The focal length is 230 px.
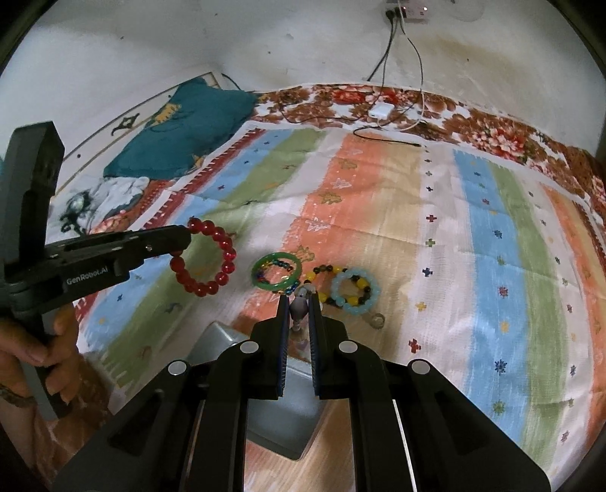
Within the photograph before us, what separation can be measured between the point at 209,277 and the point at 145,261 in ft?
0.560

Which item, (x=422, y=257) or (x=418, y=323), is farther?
(x=422, y=257)

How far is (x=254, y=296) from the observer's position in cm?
31.5

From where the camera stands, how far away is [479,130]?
55.9 centimetres

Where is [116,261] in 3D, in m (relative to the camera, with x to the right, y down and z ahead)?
(-0.089, 0.007, 0.086)

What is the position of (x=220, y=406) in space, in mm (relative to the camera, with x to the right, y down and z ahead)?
(-22, 43, 50)

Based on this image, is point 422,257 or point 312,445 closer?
point 312,445

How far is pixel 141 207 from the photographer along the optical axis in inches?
20.27

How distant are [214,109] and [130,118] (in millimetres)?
366

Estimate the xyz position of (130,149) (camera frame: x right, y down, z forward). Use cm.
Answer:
(-60.7, -34.8, 60.4)

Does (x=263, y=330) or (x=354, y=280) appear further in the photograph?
(x=354, y=280)

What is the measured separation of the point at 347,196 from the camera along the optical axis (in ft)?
1.403

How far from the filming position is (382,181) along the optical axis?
1.504ft

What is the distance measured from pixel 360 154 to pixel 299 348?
471mm

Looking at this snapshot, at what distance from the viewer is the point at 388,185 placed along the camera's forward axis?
1.459 ft

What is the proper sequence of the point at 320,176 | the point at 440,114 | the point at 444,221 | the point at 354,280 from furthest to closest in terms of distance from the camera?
the point at 440,114 > the point at 320,176 > the point at 444,221 > the point at 354,280

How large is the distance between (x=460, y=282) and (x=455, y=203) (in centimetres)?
18.5

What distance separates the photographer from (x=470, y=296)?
260mm

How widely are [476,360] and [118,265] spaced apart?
0.354 m

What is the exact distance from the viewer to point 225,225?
0.419 m

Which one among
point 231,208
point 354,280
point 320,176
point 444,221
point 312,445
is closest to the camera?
point 312,445

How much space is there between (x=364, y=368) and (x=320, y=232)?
0.321 m

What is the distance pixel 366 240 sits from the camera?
0.358 metres
